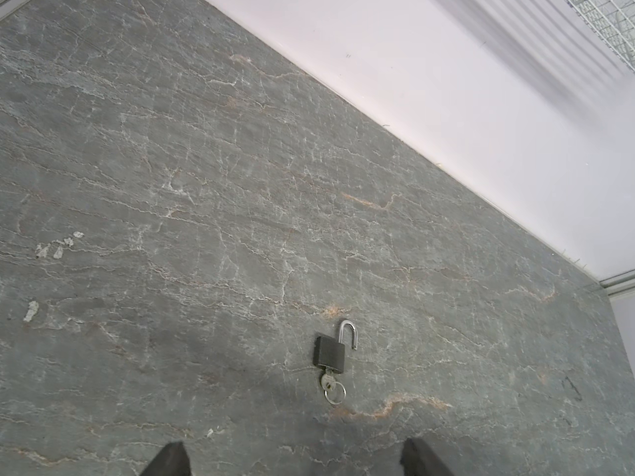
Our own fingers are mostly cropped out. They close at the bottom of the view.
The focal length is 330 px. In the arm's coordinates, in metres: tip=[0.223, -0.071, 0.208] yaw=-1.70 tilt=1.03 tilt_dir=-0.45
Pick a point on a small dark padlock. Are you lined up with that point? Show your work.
Small dark padlock: at (330, 349)
Where the gripper would land, going straight down: (159, 463)
Gap right in the image ≈ 0.151 m
Gap up in the image ≈ 0.096 m
Image right, in the arm's axes = (cos(yaw), sin(yaw)) = (cos(-1.70), sin(-1.70)) = (-0.129, -0.992)
Image up, in the arm's axes = (-sin(yaw), cos(yaw)) = (0.992, -0.129)
Move = gap right × image right + gap up × image up = 0.151 × (-0.129, -0.992) + 0.096 × (0.992, -0.129) = (0.076, -0.162) m
New position = tip + move = (0.223, -0.071) + (0.076, -0.162) = (0.299, -0.233) m
Length of the move = √(0.076² + (-0.162)²) = 0.179 m
Lined up (within 0.02 m)? 0.179 ≥ 0.02, so no
